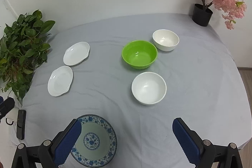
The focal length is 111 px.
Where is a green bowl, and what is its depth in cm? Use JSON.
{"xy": [139, 54], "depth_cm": 41.8}
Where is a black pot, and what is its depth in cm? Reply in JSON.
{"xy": [202, 15], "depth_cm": 44.4}
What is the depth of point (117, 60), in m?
0.422
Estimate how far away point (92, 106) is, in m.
0.349
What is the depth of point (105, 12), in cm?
56.6
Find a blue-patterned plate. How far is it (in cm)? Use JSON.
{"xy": [95, 141], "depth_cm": 29.6}
